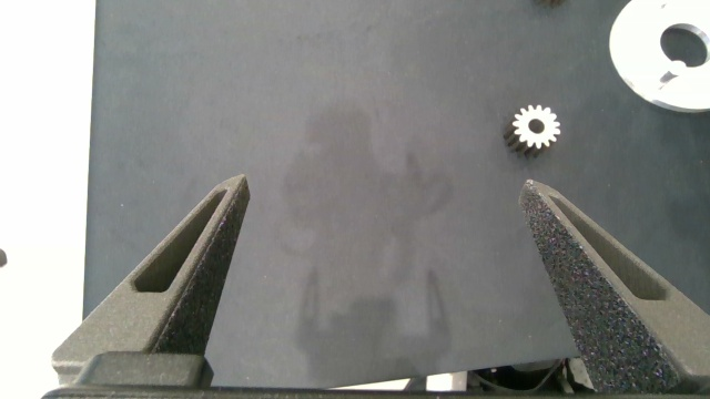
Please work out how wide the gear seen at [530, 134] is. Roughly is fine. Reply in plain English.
For the gear seen at [530, 134], the width is 0.04 m.
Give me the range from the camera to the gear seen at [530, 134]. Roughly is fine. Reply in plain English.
The gear seen at [530, 134] appears at a camera distance of 0.32 m.
